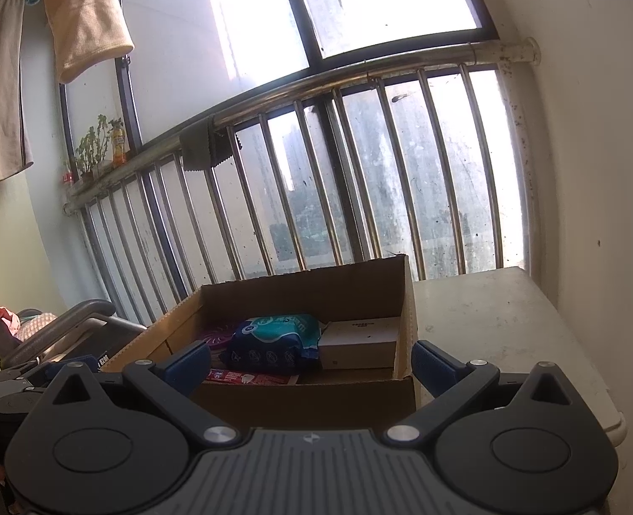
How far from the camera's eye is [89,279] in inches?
50.02

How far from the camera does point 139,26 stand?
3.136ft

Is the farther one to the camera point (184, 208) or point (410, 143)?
point (184, 208)

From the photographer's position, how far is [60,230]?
44.43 inches

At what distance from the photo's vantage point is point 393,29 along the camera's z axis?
757 millimetres

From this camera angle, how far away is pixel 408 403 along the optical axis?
0.173m

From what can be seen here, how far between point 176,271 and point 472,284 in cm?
112.3

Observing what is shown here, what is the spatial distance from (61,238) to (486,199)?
5.793ft

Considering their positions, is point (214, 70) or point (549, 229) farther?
point (214, 70)

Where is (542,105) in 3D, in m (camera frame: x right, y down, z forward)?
(0.660, -0.449, 0.652)

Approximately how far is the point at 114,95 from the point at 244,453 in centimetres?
158.2

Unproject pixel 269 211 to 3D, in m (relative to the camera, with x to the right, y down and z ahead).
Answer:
(-0.153, -0.152, 1.012)

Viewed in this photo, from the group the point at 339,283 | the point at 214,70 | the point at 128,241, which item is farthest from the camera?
the point at 128,241

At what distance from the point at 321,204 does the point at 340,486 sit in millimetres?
899

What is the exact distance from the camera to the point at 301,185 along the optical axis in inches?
38.14

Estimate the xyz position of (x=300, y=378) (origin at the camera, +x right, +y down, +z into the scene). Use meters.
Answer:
(-0.019, 0.148, 0.361)

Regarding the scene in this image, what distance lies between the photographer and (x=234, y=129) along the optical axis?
0.942m

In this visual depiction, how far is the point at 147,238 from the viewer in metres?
1.190

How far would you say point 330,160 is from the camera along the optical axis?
942 mm

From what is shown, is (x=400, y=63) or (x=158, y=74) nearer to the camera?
(x=400, y=63)

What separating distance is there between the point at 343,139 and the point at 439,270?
1.650 feet

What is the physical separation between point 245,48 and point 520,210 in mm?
1075

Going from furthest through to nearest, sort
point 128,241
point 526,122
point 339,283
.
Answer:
point 128,241 > point 526,122 > point 339,283
